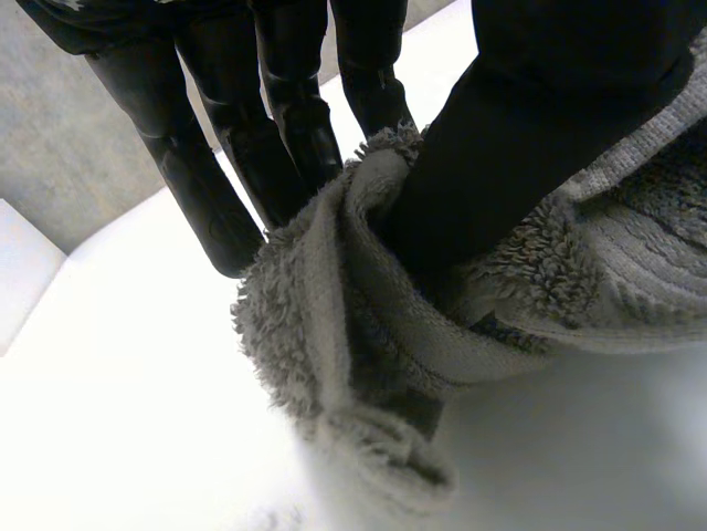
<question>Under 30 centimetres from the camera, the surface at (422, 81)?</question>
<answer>No.</answer>
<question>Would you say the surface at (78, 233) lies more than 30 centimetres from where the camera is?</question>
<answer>Yes.</answer>
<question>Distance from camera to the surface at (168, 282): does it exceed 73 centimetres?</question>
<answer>No.</answer>
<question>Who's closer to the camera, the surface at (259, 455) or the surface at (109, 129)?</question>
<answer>The surface at (259, 455).</answer>
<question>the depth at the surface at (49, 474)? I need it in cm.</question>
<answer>22.0 centimetres.</answer>
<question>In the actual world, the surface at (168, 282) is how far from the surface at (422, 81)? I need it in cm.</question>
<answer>28.5 centimetres.</answer>
